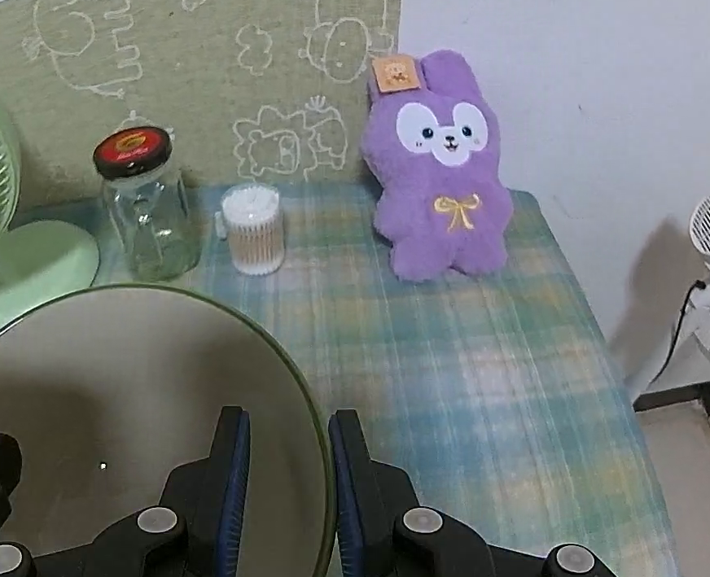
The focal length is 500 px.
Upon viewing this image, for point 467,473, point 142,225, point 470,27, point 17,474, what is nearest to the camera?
point 17,474

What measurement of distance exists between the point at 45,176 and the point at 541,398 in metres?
0.586

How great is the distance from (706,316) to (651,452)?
71.3cm

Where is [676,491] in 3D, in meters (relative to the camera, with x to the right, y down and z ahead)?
(0.862, 0.512, 1.039)

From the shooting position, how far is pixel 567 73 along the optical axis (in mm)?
499

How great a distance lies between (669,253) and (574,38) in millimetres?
446

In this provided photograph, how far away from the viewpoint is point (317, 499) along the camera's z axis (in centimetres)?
10.1

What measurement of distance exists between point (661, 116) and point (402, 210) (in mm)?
406

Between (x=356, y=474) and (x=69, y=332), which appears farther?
(x=69, y=332)

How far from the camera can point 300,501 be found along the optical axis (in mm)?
104

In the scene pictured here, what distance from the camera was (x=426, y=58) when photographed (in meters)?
0.463

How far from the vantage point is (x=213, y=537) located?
0.236 ft

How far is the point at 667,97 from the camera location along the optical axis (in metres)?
0.524

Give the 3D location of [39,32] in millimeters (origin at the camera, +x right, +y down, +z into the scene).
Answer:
(-309, -266, 386)

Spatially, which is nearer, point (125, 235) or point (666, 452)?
point (125, 235)

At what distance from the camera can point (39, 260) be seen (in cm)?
45.8

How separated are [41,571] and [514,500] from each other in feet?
1.119

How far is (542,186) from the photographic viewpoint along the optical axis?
24.15 inches

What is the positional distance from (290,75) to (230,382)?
425 millimetres

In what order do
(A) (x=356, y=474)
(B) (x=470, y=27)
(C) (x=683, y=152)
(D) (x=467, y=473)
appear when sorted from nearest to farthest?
(A) (x=356, y=474) → (D) (x=467, y=473) → (B) (x=470, y=27) → (C) (x=683, y=152)

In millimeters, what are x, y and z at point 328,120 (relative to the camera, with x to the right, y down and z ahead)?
(-25, -181, 521)

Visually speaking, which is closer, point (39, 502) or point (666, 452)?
point (39, 502)

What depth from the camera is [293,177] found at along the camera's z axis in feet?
1.862
